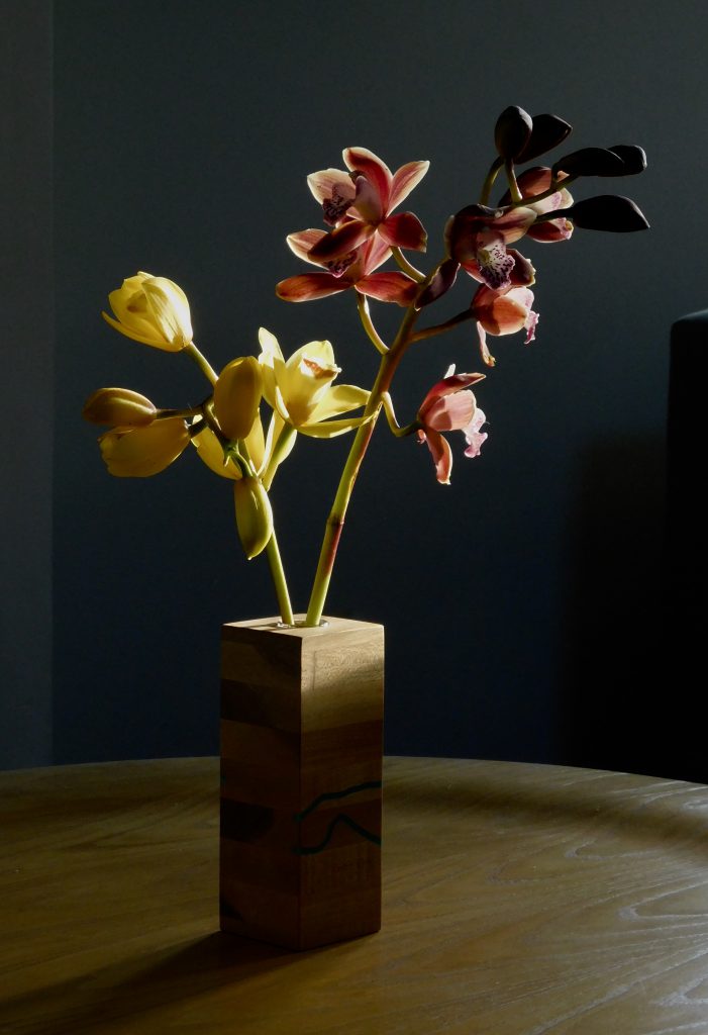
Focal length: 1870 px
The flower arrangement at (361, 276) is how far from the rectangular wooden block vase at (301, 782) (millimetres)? 310 mm
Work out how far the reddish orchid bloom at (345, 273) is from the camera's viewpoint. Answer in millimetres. 1146 mm
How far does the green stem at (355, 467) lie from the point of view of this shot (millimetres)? 1164 mm
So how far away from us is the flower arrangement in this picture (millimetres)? 1149 mm
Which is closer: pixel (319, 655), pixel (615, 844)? pixel (319, 655)
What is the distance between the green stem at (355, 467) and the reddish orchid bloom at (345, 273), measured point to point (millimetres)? 120 mm
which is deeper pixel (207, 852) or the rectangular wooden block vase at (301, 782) pixel (207, 852)
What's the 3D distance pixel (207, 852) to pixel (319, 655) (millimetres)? 271 mm
